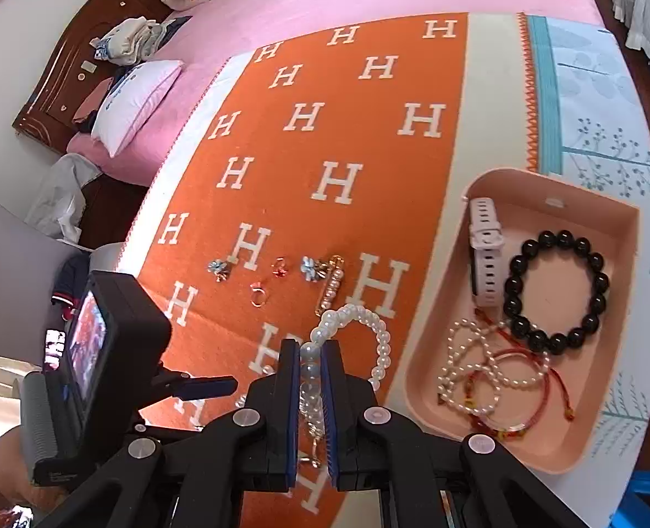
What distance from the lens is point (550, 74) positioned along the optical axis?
0.303 m

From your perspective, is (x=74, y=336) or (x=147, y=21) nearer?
(x=74, y=336)

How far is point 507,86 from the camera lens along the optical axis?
12.76 inches

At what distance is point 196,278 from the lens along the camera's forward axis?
432 millimetres

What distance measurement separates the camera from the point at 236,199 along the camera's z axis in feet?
1.475

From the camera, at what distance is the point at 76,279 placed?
1.011 metres

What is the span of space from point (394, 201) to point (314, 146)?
14.6 centimetres

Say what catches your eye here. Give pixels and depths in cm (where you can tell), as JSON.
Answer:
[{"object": "black bead bracelet", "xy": [555, 287]}, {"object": "white pearl bracelet", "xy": [372, 331]}, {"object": "white watch", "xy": [484, 249], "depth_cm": 21.4}, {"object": "grey chair", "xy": [0, 270]}]

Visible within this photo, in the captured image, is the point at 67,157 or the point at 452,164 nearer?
the point at 452,164

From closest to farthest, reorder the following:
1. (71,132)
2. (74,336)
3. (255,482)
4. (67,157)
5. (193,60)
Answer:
(255,482) → (74,336) → (193,60) → (67,157) → (71,132)

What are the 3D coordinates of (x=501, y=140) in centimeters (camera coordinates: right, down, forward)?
(19.0, -13.1, 30.8)

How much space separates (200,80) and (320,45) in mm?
736

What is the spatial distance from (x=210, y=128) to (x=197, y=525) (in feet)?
2.064

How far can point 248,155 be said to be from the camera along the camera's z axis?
475 mm

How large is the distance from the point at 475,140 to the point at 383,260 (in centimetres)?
16.8

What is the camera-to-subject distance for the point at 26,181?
1.371 m

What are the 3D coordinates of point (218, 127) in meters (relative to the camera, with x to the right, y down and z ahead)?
(-0.189, -0.246, 0.551)

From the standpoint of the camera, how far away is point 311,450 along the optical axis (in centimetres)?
28.2
